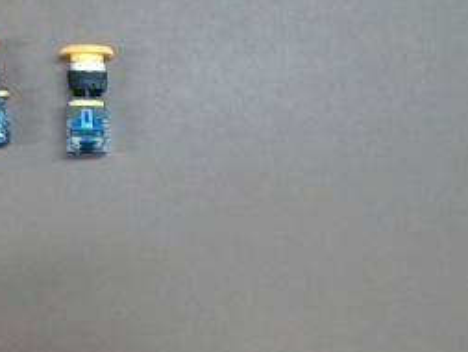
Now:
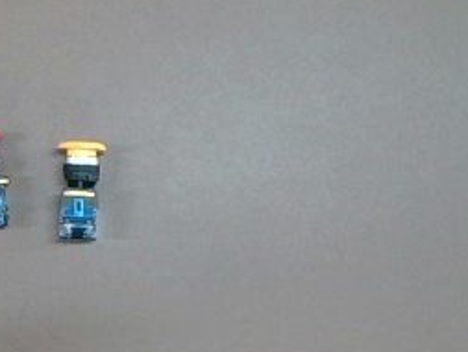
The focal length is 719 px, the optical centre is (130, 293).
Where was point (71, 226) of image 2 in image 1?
[79, 140]
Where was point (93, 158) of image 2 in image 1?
[100, 63]
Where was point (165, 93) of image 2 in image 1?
out of view
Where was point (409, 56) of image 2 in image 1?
out of view
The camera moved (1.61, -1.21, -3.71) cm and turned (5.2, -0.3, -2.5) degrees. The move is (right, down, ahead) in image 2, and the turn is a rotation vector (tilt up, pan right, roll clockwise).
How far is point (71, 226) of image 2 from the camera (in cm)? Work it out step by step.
In image 1: (79, 140)
Lens distortion: small
Corrected for the turn = (79, 140) rotated by (-5.2, 0.3, 2.5) degrees = (89, 205)
Shift in y = 205 - 226 = -21 px
Pixels from centre = 205 - 293 = -88 px
Depth = (focal length · move down - pixels from centre · move ahead) / shift = (719 · (-1.21) - (-88) · (-3.71)) / (-21) = (-869.99 - 326.48) / (-21) = -1196.47 / (-21) = 57.0 cm
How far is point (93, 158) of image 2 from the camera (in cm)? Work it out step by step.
In image 1: (100, 63)
Lens distortion: small
Corrected for the turn = (100, 63) rotated by (-5.2, 0.3, 2.5) degrees = (113, 132)
Shift in y = 132 - 158 = -26 px
Pixels from centre = 132 - 293 = -161 px
Depth = (focal length · move down - pixels from centre · move ahead) / shift = (719 · (-1.21) - (-161) · (-3.71)) / (-26) = (-869.99 - 597.31) / (-26) = -1467.3 / (-26) = 56.4 cm
